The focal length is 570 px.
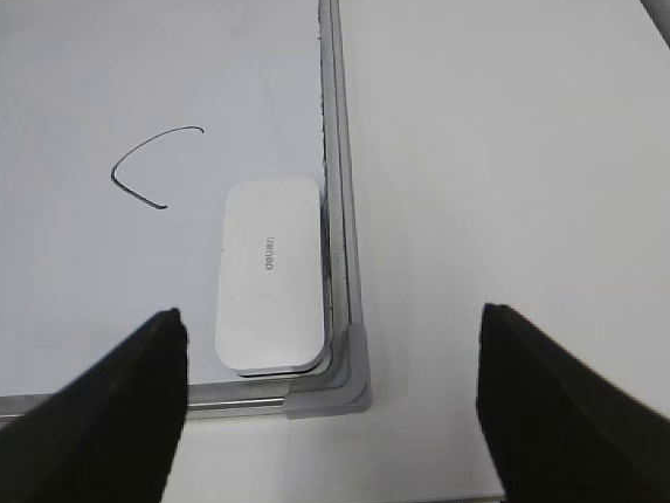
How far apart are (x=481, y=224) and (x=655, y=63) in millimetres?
214

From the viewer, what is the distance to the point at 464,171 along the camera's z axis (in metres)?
0.409

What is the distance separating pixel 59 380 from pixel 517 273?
0.928ft

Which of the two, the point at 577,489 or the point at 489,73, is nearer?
the point at 577,489

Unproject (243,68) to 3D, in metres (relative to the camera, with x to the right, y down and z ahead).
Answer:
(-0.077, -0.155, 0.482)

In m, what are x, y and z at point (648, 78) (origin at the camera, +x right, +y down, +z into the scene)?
(0.243, -0.134, 0.442)

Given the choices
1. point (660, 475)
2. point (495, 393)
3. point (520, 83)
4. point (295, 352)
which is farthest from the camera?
point (520, 83)

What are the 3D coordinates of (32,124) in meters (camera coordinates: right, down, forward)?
(-0.245, -0.103, 0.464)

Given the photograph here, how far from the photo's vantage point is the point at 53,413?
0.082 m

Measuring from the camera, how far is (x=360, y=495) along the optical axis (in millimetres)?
301

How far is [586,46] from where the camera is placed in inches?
18.48

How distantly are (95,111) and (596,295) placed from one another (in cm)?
39.7

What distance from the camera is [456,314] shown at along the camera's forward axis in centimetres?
35.0

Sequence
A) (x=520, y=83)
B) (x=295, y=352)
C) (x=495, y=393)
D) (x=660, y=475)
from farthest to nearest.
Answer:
(x=520, y=83) → (x=295, y=352) → (x=495, y=393) → (x=660, y=475)

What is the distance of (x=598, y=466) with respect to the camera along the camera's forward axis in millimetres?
72

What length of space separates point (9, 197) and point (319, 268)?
25.1 cm

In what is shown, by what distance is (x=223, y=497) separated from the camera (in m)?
0.306

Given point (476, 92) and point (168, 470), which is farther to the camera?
point (476, 92)

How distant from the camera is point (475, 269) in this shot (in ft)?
1.198

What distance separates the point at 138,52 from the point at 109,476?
0.491 metres

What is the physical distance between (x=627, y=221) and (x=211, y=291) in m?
0.272

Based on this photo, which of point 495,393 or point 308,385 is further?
point 308,385

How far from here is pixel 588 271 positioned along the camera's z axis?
358 millimetres
